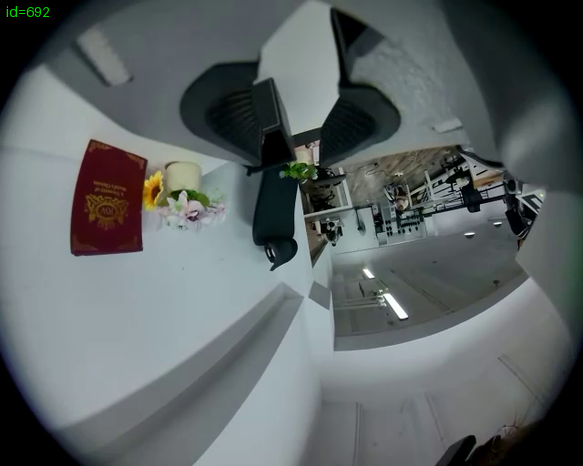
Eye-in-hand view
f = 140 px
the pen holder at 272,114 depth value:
0.14 metres.
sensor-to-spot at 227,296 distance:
0.52 metres.
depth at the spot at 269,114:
0.14 metres.
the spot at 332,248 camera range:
4.64 metres.
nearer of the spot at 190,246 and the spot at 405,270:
The spot at 190,246.
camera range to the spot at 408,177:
2.65 metres.
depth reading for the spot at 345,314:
2.96 metres.
